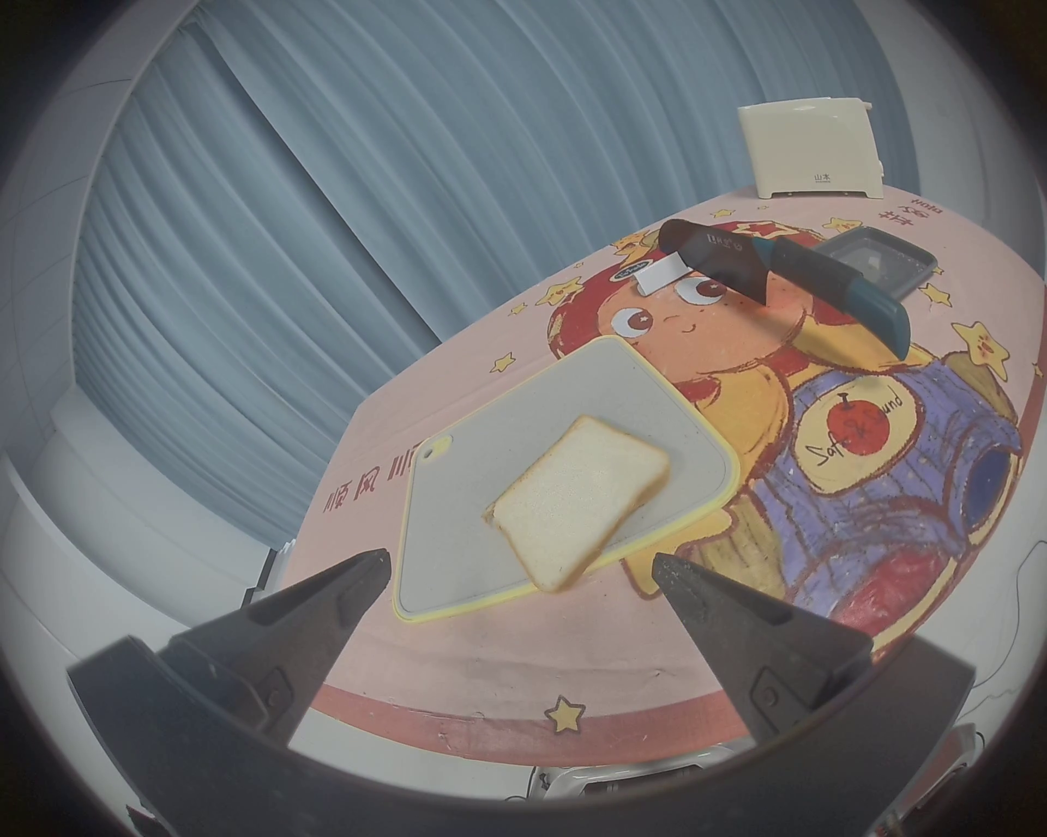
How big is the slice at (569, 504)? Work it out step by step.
Actual size ≈ 10.3 cm
Edges: (517, 557), (636, 438)
Apparent size = sqrt((636 - 517)^2 + (557 - 438)^2) = 168 px
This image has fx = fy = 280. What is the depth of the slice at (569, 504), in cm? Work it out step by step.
Distance = focal length * actual size / apparent size = 280 * 10.3 / 168 = 17.2 cm
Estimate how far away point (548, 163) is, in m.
0.685
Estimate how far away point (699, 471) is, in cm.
13.8
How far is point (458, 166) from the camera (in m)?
0.679
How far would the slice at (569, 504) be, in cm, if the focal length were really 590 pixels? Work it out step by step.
Distance = focal length * actual size / apparent size = 590 * 10.3 / 168 = 36.2 cm
